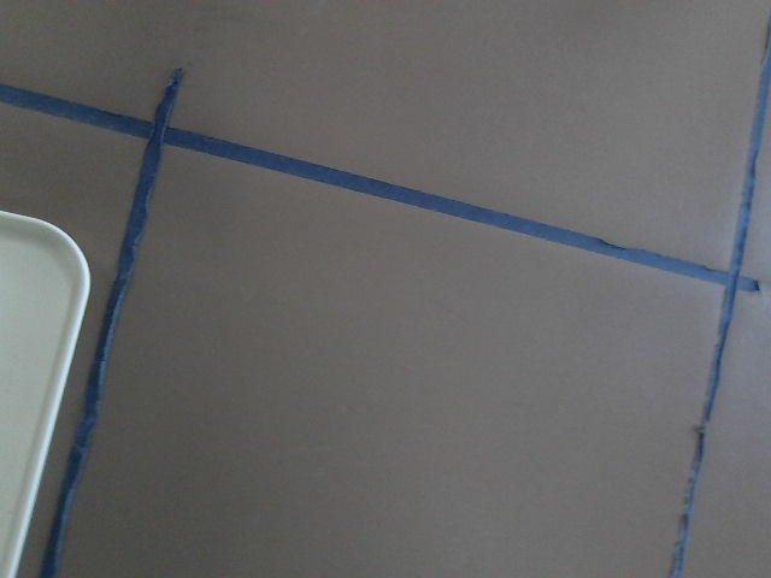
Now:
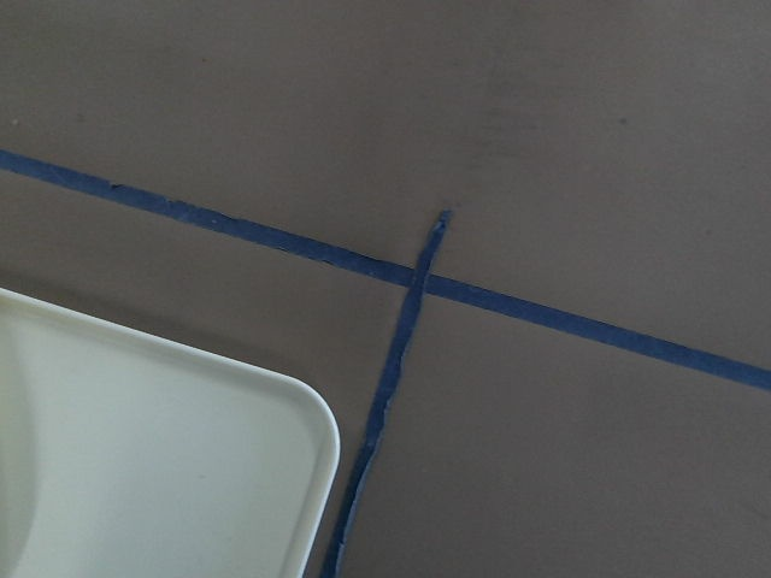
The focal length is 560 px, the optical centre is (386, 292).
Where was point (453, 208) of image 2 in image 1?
[184, 67]
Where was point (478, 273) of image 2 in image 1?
[212, 126]
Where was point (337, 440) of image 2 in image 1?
[87, 274]
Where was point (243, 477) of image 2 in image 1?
[1, 313]
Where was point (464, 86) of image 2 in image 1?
out of view
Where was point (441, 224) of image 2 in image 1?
[174, 81]
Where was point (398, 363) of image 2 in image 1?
[142, 206]
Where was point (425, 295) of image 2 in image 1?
[164, 146]
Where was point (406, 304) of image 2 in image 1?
[147, 153]
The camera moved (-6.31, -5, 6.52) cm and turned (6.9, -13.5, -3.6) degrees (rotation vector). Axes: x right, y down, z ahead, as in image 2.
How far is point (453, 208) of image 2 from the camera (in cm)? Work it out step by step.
In image 1: (184, 67)
Lens distortion: small
Corrected for the turn = (184, 67) rotated by (-6.9, 13.5, 3.6) degrees = (340, 144)
Disparity in x = 340 − 453 = -113 px
Pixels from centre = 340 − 386 = -46 px
Depth = (focal length × move right − pixels from centre × move ahead) / disparity = (560 × (-6.31) − (-46) × 6.52) / (-113) = (-3533.6 − (-299.92)) / (-113) = -3233.68 / (-113) = 28.6 cm
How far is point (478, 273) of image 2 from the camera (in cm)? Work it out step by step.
In image 1: (212, 126)
Lens distortion: small
Corrected for the turn = (212, 126) rotated by (-6.9, 13.5, 3.6) degrees = (360, 197)
Disparity in x = 360 − 478 = -118 px
Pixels from centre = 360 − 386 = -26 px
Depth = (focal length × move right − pixels from centre × move ahead) / disparity = (560 × (-6.31) − (-26) × 6.52) / (-118) = (-3533.6 − (-169.52)) / (-118) = -3364.08 / (-118) = 28.5 cm
